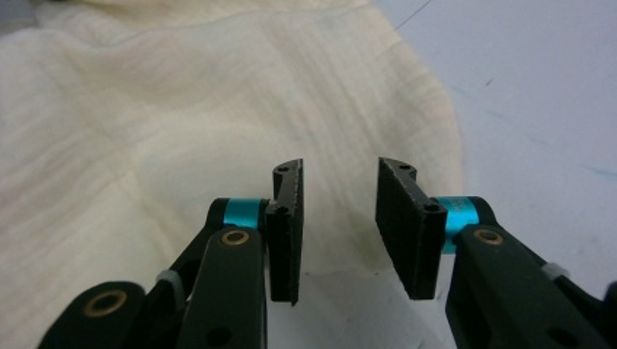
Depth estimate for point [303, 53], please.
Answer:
14.5 cm
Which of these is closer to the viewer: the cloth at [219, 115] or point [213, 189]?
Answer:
point [213, 189]
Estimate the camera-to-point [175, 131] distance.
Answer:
13.2 cm
